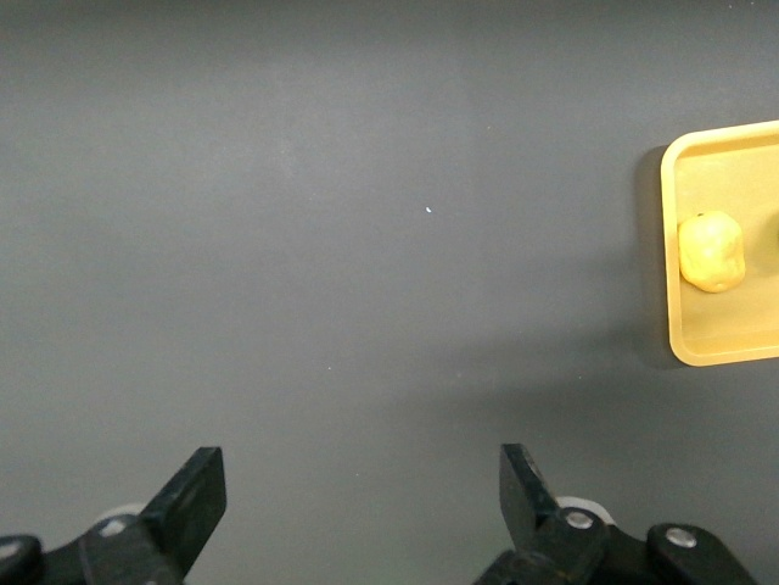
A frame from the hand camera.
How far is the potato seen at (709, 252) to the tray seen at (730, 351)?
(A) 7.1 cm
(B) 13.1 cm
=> B
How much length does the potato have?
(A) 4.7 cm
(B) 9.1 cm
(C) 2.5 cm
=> B
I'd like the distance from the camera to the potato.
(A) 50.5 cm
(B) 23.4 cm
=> A
